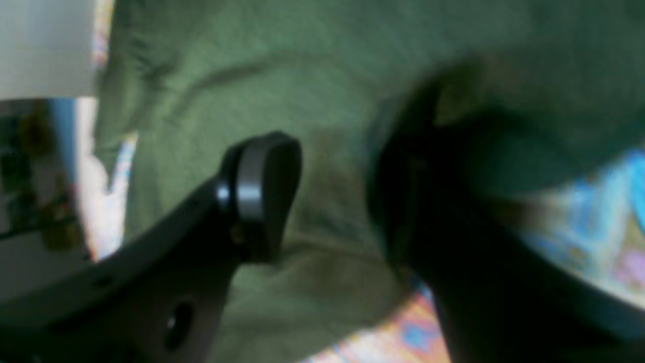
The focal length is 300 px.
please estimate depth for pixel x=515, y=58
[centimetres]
9 cm

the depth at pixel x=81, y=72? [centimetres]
47 cm

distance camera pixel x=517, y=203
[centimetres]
10 cm

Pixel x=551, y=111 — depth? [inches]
3 in

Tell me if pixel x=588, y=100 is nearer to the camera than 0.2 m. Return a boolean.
true

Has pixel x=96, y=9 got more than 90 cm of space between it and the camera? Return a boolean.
false

